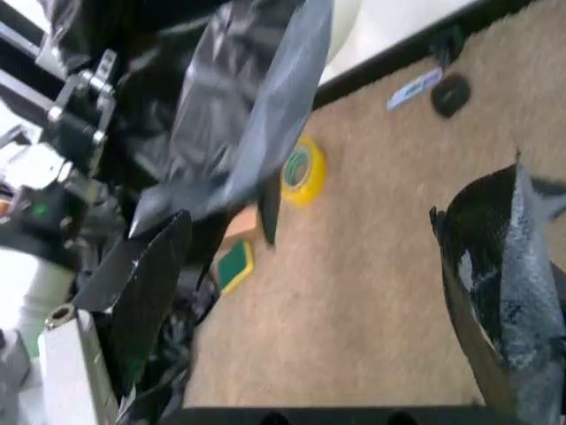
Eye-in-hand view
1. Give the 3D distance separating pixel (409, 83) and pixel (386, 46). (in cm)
~7.6 cm
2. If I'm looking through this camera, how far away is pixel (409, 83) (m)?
Depth: 0.600 m.
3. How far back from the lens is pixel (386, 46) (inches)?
The depth is 23.3 in.
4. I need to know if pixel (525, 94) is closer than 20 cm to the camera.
No.
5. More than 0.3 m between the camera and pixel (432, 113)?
Yes.
